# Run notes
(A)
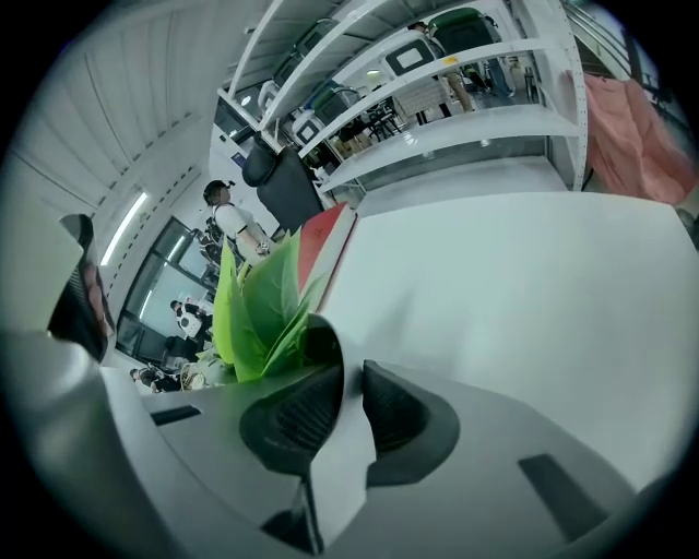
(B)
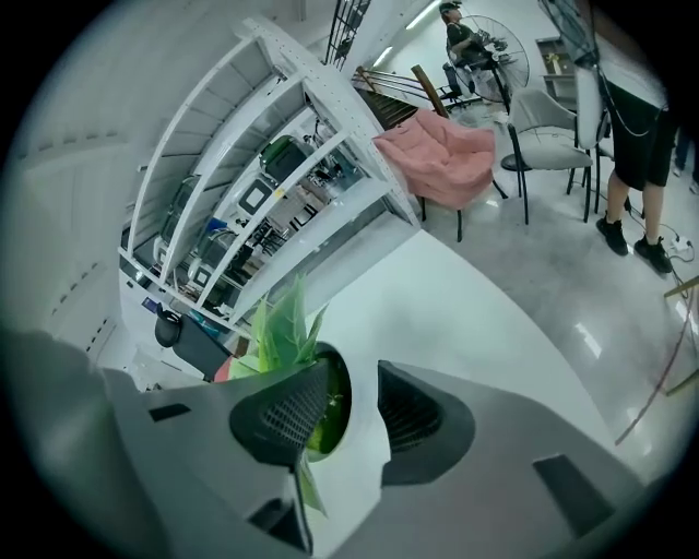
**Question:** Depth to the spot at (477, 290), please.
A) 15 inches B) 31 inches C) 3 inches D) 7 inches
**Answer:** D)

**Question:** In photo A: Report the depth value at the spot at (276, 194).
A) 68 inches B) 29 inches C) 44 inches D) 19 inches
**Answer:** B)

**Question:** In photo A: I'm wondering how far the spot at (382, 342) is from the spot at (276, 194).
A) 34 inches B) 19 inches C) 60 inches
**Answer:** A)

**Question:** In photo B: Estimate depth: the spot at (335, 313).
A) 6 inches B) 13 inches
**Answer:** B)

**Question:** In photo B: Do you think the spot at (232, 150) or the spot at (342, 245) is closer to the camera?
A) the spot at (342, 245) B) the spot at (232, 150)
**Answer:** B)

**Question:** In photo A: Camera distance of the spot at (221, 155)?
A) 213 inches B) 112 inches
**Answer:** B)

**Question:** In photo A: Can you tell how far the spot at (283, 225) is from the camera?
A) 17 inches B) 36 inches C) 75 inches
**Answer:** B)

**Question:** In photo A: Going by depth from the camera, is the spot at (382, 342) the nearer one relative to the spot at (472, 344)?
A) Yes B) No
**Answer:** B)

